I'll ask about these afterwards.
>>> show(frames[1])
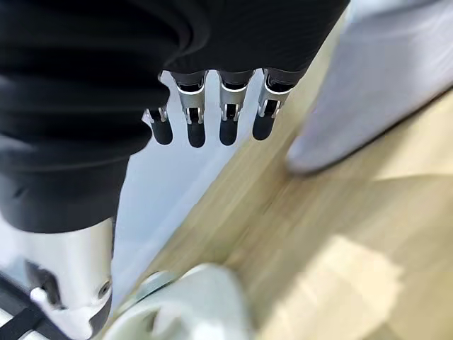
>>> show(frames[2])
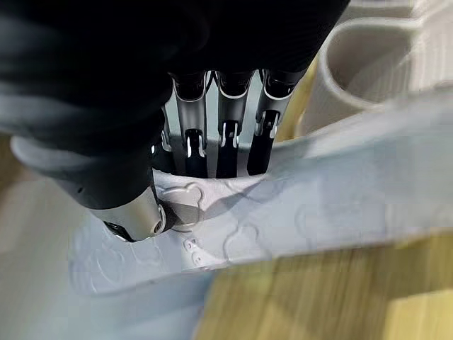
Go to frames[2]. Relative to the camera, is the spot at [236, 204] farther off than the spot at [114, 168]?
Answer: yes
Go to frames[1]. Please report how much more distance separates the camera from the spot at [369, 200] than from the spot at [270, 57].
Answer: about 71mm
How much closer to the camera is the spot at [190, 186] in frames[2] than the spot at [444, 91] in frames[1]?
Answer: 21mm
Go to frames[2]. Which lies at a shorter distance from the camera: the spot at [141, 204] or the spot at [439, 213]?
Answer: the spot at [141, 204]
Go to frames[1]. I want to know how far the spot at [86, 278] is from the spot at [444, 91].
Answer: about 224mm
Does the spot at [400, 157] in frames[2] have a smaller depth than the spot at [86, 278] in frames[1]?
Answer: no
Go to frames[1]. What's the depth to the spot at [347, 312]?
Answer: about 115mm
